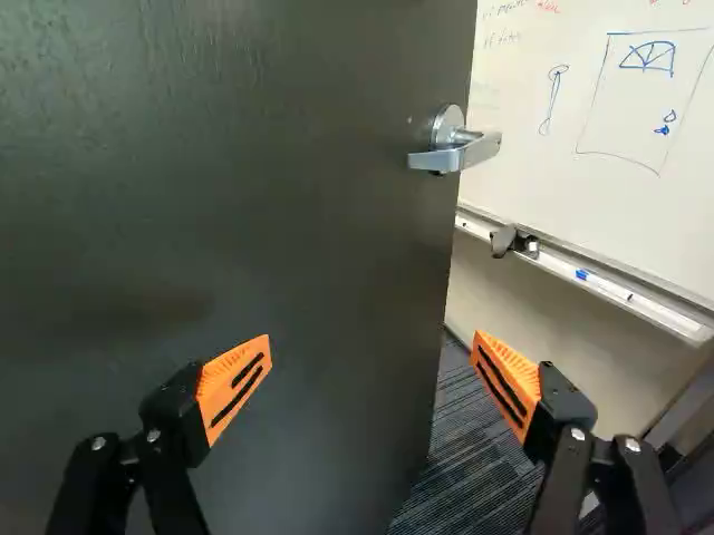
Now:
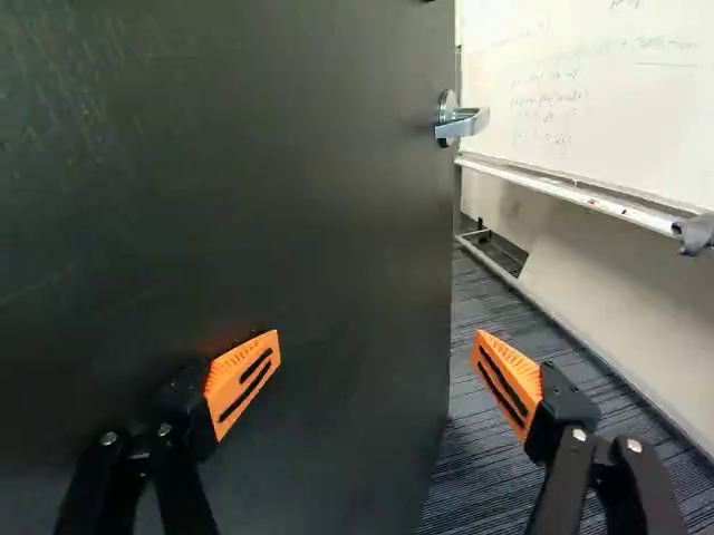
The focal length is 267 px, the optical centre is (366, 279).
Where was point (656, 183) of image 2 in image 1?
[482, 201]
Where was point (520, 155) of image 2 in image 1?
hidden
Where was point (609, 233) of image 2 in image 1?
[468, 241]
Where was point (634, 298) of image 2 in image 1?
[487, 294]
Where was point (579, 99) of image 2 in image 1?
hidden
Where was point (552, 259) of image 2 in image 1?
hidden
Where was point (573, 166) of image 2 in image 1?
hidden
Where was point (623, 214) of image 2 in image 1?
[463, 226]
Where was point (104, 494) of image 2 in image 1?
on the gripper
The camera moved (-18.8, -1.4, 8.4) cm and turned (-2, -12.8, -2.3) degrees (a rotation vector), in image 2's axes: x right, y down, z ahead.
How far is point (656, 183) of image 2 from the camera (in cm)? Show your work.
Match in image 1: (482, 201)
Lens distortion: too large to triangulate
Estimated depth: about 68.7 cm
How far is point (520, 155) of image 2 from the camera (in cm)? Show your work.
Match in image 1: hidden, so can't triangulate
Estimated depth: about 117.9 cm
